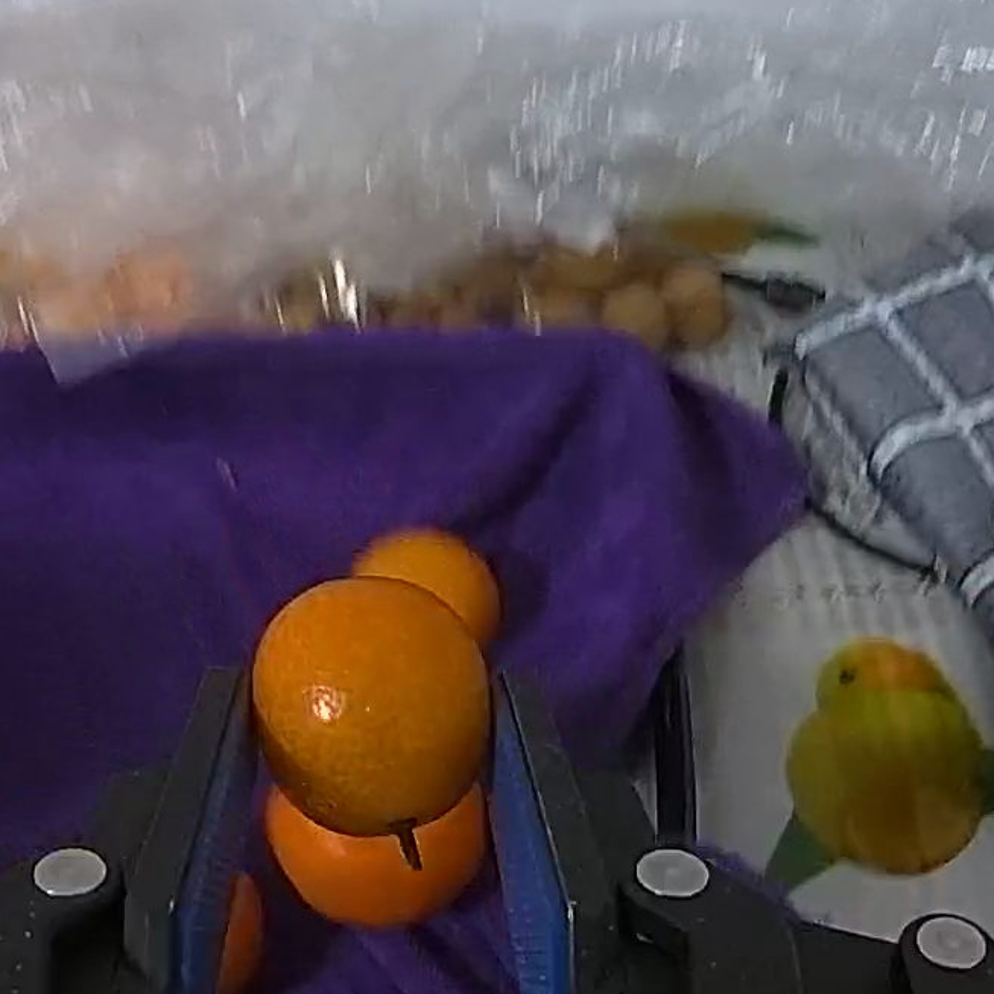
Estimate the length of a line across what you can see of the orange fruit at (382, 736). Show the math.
Actual size ~ 3.1 cm
Opposite edges: (343, 579), (405, 828)
Size in pixels = sqrt((405 - 343)**2 + (828 - 579)**2) = 257 px
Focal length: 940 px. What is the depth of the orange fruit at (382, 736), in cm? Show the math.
Distance from the camera = focal length * actual size / size in pixels = 940 * 3.1 / 257 = 11.3 cm
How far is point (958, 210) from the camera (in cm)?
25.5
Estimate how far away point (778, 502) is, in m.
0.236
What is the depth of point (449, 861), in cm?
15.9
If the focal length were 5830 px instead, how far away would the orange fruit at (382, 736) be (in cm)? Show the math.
Distance from the camera = focal length * actual size / size in pixels = 5830 * 3.1 / 257 = 70.3 cm
